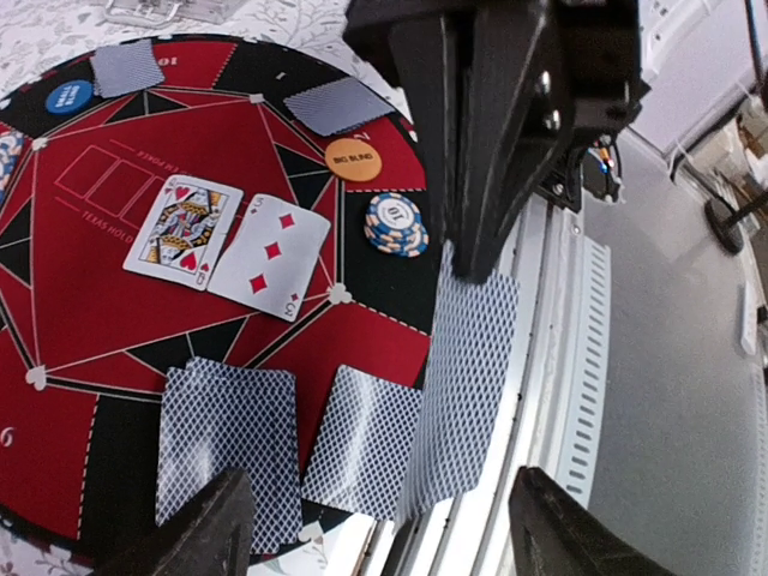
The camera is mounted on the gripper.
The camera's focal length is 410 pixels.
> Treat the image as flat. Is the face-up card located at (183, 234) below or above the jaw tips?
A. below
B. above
B
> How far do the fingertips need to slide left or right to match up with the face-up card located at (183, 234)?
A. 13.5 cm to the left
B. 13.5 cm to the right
A
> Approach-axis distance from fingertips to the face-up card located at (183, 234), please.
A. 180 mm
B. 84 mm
A
